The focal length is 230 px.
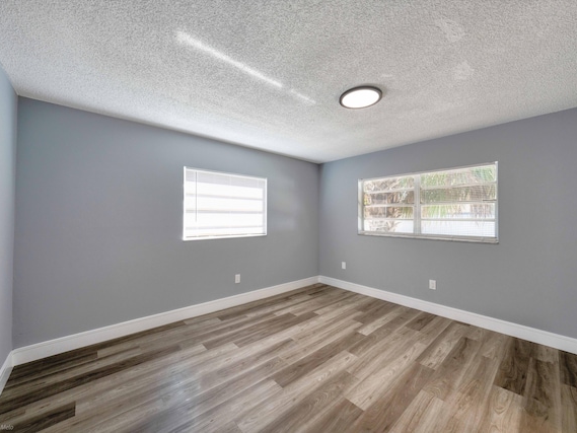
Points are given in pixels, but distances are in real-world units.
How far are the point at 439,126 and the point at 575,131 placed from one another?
1165 millimetres

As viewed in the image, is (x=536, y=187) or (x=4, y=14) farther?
(x=536, y=187)

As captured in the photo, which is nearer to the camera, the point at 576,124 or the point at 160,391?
the point at 160,391

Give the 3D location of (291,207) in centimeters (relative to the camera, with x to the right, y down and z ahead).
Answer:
(6, -17, 420)

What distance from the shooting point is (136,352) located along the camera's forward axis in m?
2.22

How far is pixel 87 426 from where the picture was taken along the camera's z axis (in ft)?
4.67

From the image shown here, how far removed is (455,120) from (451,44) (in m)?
1.41

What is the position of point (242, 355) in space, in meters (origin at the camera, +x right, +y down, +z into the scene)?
(-0.44, 1.33, 2.17)

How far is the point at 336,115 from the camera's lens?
2445mm

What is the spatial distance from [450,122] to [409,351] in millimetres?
2547

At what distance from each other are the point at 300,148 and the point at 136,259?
2.72m

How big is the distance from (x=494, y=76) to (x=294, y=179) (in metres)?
2.93

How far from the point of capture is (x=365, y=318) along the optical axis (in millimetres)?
2946

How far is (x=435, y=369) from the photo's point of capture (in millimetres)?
1972

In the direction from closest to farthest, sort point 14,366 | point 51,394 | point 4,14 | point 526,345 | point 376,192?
point 4,14 < point 51,394 < point 14,366 < point 526,345 < point 376,192

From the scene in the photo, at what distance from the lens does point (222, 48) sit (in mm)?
1494

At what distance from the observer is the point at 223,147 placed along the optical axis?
3.33 metres

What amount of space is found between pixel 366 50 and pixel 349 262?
3.32m

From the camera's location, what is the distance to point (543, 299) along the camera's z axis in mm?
2372

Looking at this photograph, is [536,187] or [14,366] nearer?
[14,366]

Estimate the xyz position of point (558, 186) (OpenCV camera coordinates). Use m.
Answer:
(2.77, -0.31, 2.31)

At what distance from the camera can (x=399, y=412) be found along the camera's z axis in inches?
60.6

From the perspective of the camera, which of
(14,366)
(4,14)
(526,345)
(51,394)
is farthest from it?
(526,345)
